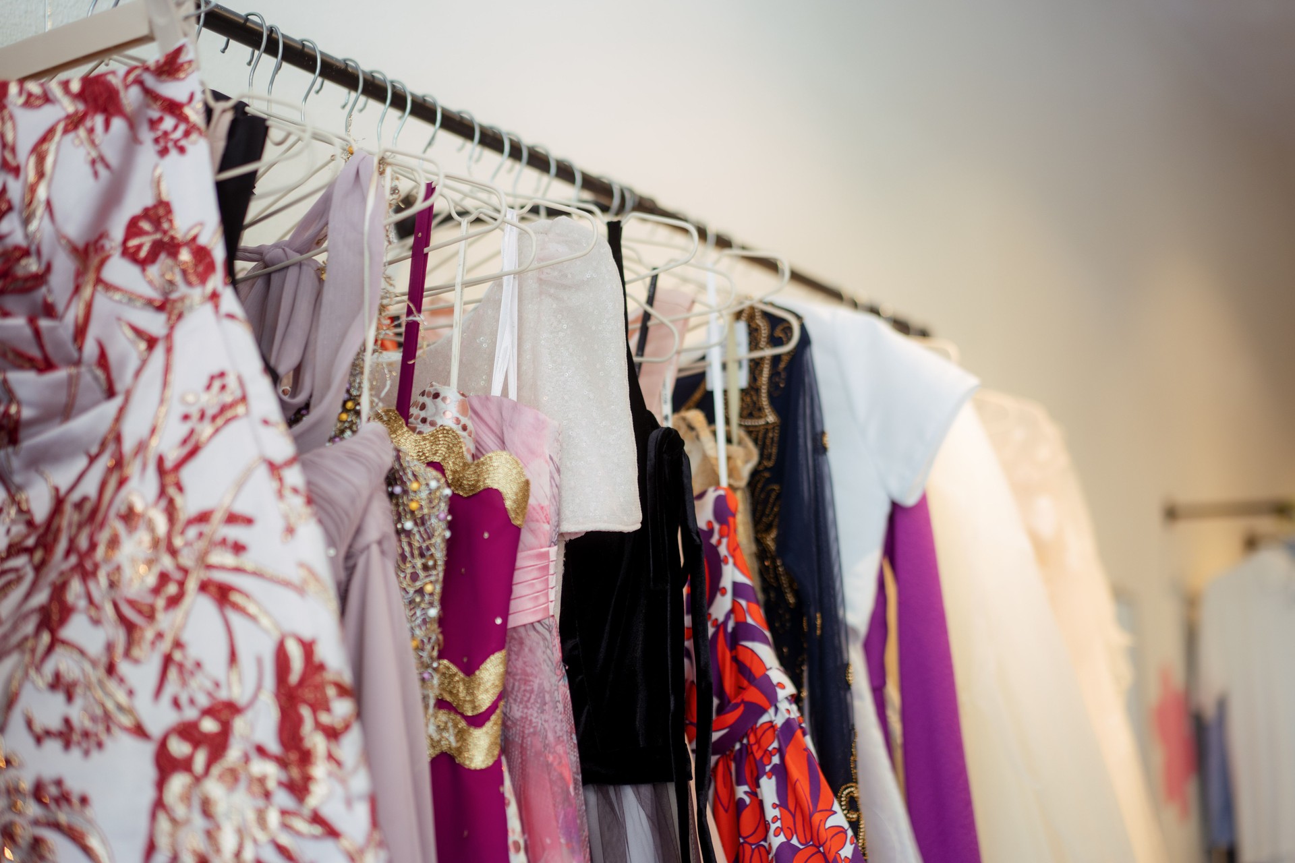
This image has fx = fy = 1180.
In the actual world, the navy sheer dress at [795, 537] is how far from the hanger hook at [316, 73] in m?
around 0.8 m
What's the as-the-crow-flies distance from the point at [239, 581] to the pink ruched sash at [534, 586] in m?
around 0.4 m
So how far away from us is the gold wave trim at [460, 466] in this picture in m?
around 1.1 m
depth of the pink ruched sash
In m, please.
around 1.2 m
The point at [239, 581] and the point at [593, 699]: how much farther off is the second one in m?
around 0.5 m
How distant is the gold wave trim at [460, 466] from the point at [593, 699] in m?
around 0.3 m
